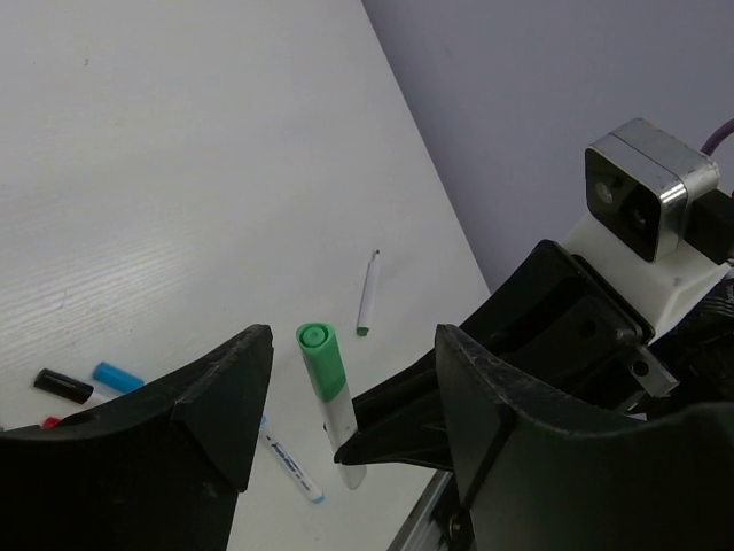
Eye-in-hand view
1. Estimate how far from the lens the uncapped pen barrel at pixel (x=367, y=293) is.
50.8 cm.
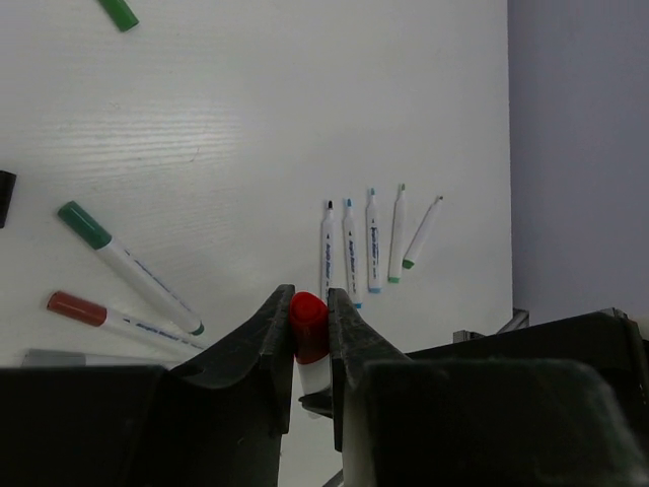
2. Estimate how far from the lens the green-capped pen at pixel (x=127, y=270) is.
25.4 cm.
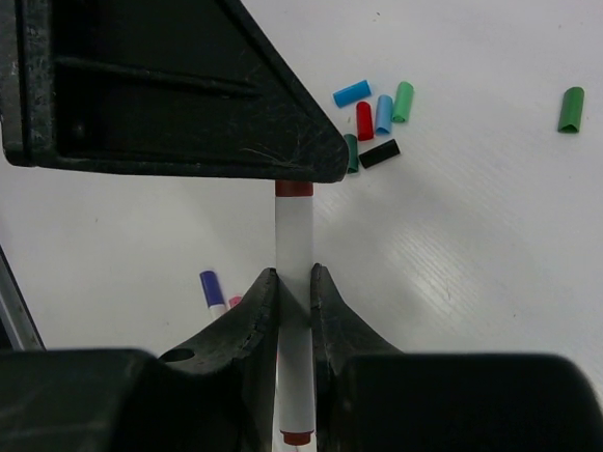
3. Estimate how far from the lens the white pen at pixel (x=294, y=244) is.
13.6 cm.
